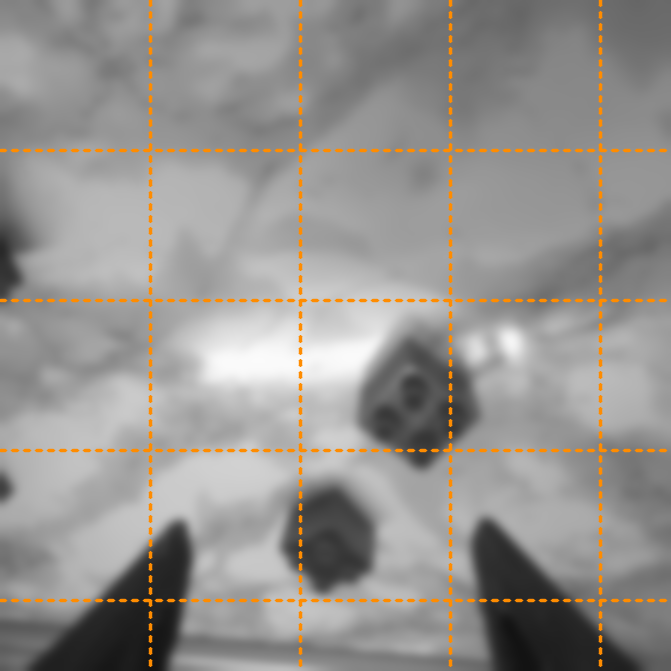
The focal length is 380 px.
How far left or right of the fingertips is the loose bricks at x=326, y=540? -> Approximately 3 mm right.
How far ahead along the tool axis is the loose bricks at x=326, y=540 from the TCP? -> About 44 mm, forward only.
